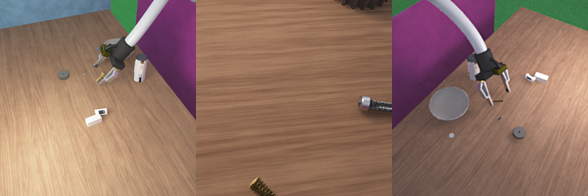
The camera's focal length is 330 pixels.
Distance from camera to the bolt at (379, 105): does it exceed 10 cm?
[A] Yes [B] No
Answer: [A]
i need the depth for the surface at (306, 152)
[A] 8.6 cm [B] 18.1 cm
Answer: [B]
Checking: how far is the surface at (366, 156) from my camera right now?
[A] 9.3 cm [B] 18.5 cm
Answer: [B]
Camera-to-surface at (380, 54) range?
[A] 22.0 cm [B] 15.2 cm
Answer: [A]
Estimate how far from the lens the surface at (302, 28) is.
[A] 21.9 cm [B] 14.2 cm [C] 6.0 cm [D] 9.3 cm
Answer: [A]
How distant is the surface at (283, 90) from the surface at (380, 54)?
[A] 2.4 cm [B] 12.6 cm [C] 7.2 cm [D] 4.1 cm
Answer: [C]
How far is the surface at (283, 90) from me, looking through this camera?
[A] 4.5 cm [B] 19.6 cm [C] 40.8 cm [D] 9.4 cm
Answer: [B]
